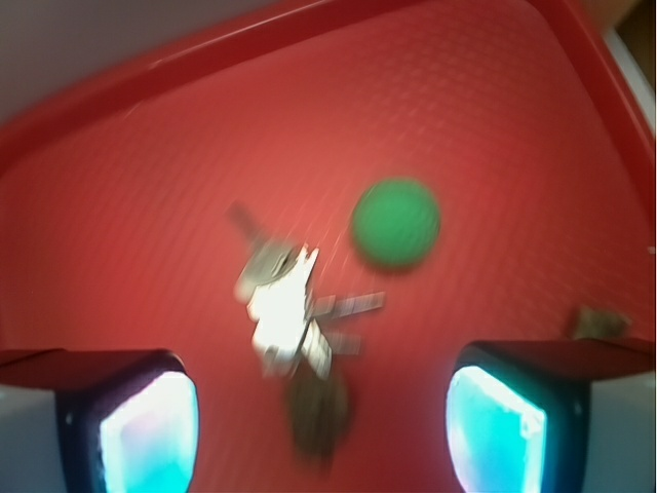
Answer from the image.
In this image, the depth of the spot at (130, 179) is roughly 0.206 meters.
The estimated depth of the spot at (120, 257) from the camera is 0.199 meters.
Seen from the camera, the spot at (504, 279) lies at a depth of 0.186 meters.
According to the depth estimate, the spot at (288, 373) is 0.185 meters from the camera.
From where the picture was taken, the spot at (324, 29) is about 0.210 meters away.
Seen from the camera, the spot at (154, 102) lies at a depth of 0.212 meters.
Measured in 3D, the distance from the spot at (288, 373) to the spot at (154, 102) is 0.188 meters.
